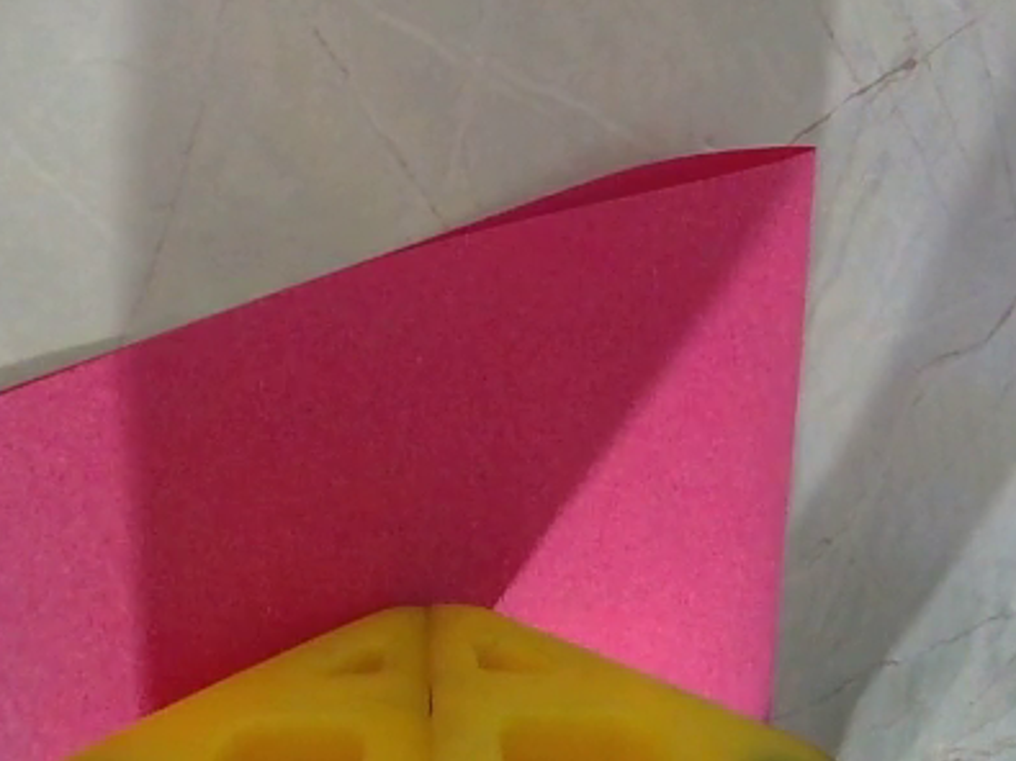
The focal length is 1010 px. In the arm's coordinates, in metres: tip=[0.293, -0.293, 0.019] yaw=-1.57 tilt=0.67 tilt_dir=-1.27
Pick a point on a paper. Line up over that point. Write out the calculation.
Paper: at (384, 433)
Going straight down, the gripper lands at: (419, 655)
Offset right in the image ≈ -0.005 m
Offset up in the image ≈ 0.025 m
Image right, in the arm's axes = (cos(yaw), sin(yaw)) = (cos(-1.57), sin(-1.57)) = (0.001, -1.000)
Image up, in the arm's axes = (-sin(yaw), cos(yaw)) = (1.000, 0.001)
Move = offset right * image right + offset up * image up = -0.005 * (0.001, -1.000) + 0.025 * (1.000, 0.001) = (0.025, 0.005) m
Target = tip + move = (0.293, -0.293) + (0.025, 0.005) = (0.318, -0.288) m
Length of the move = sqrt(0.025^2 + 0.005^2) = 0.025 m
Lined up already (within 0.02 m)? 0.025 >= 0.02, so no
